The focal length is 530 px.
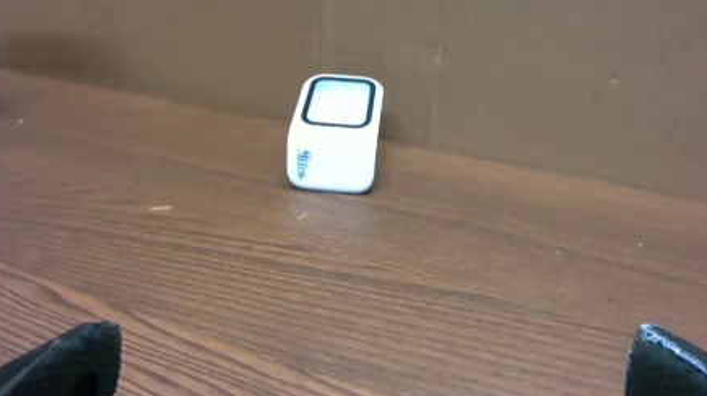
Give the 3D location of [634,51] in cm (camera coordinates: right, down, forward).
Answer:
(28.8, -15.0, 51.9)

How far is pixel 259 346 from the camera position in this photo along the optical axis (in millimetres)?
354

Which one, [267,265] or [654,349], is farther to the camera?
[267,265]

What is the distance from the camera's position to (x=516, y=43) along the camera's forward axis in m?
0.563

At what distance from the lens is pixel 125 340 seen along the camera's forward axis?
13.97 inches

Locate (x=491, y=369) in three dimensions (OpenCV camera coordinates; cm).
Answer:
(8.9, 10.9, 34.2)

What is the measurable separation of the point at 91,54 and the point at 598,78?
0.743 m

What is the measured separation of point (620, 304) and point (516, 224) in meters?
0.122

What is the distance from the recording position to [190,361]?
1.119 ft

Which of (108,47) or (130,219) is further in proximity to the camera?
(108,47)

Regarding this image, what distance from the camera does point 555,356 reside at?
1.160ft

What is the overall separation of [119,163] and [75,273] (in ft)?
0.662

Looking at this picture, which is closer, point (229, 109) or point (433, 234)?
point (433, 234)

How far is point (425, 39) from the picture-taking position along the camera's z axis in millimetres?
602

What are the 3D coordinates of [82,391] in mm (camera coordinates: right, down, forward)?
(-44, 31, 89)

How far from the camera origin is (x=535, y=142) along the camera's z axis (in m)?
0.602

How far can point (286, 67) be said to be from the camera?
0.694 m

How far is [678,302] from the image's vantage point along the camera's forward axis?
40.4 centimetres

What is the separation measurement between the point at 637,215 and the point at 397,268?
0.882ft

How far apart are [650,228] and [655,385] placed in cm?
47.9

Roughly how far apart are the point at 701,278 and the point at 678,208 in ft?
0.427

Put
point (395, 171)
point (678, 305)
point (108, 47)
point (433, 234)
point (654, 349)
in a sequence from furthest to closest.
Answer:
point (108, 47), point (395, 171), point (433, 234), point (678, 305), point (654, 349)

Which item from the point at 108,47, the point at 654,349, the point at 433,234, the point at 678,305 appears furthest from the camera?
the point at 108,47
